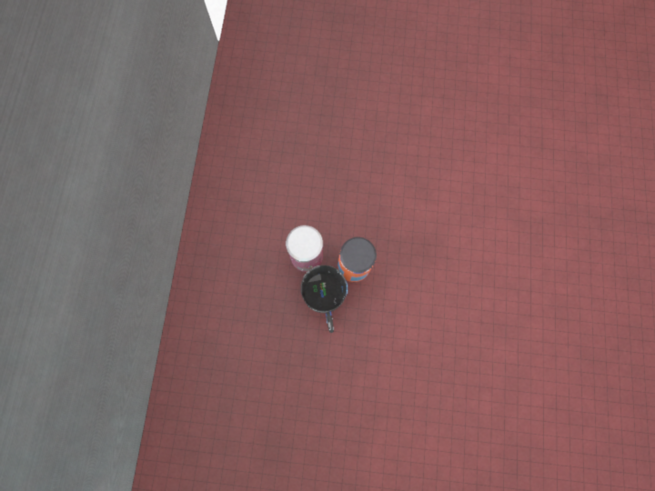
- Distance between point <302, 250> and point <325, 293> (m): 0.137 m
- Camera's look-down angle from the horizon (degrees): 77°
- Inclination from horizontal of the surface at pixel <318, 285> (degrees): 0°
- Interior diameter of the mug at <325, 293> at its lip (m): 0.085 m
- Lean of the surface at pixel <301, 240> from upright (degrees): 90°
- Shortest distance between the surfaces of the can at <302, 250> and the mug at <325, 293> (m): 0.007 m
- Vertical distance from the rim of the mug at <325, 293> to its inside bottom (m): 0.069 m
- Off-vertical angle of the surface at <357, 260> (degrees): 90°
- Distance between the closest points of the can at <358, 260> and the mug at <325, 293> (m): 0.006 m
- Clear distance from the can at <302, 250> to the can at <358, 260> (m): 0.033 m
